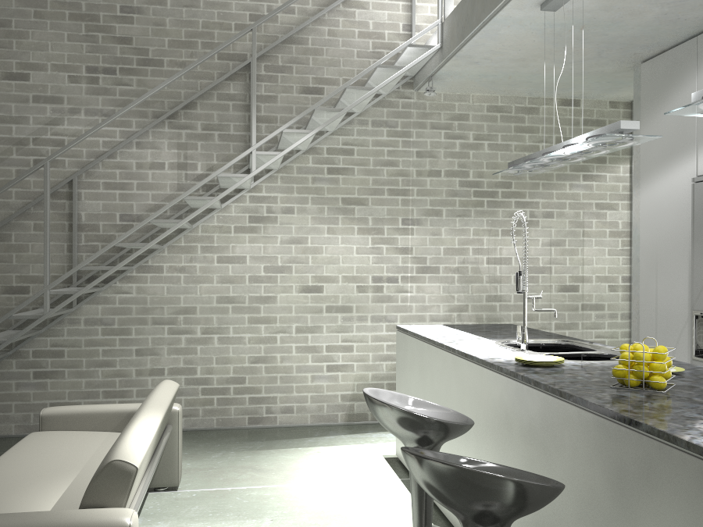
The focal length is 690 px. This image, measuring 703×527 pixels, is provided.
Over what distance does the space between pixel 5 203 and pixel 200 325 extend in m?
1.86

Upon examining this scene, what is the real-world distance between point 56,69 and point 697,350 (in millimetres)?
5361

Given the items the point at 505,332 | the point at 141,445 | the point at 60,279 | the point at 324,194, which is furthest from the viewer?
the point at 324,194

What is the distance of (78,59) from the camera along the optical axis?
5.81m

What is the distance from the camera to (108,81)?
5.84m

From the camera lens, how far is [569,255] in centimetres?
650

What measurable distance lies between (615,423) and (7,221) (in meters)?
5.11

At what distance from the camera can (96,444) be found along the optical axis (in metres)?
3.94

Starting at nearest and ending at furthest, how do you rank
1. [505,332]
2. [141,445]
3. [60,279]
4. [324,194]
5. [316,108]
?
[141,445]
[505,332]
[60,279]
[316,108]
[324,194]

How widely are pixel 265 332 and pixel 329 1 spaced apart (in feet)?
9.75

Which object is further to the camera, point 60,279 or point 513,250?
point 513,250

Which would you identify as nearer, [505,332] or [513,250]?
[505,332]

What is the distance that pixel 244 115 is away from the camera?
6.02 m

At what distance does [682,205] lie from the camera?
479 centimetres

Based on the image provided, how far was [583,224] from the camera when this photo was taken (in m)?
6.52

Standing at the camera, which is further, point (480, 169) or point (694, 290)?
point (480, 169)

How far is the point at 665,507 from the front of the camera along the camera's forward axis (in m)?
1.85

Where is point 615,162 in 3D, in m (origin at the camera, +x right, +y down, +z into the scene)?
(2.52, -0.97, 6.57)

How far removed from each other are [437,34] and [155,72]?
7.82 feet

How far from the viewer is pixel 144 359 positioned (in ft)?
19.3

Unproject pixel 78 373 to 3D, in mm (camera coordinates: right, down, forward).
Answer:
(-2273, 918, 5804)

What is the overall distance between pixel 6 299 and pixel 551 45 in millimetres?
4702

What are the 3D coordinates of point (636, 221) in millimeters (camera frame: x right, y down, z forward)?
(2219, -328, 5350)
